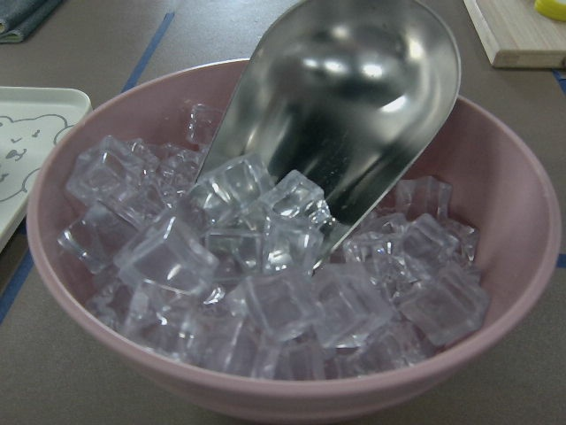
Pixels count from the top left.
<question>What distance separates the scoop located at 354,98 from the camera in centimeters? No need to be exact. Just the number.</question>
<answer>20</answer>
<question>Please compute the straight-line distance between the scoop located at 354,98 and the surface at 109,67. Report lengths in centimeters. No need to be exact. Just the number.</question>
<answer>31</answer>
<question>What's the depth to the surface at 66,30 in centimeters? No need to be exact. Just the number.</question>
<answer>47</answer>
<question>Looking at this photo, is the surface at 316,120 or the surface at 72,246 farther from where the picture was taken?</question>
<answer>surface at 316,120</answer>
<question>What's the depth to the surface at 156,81 in centimeters? No need to be exact. Just the number.</question>
<answer>21</answer>
<question>the camera and the surface at 109,67 more than 30 centimeters apart? Reply YES or NO.</question>
<answer>YES</answer>
<question>Along the viewing direction, how far away is the surface at 194,244 in centimeters? No need to be exact. Just the number.</question>
<answer>18</answer>
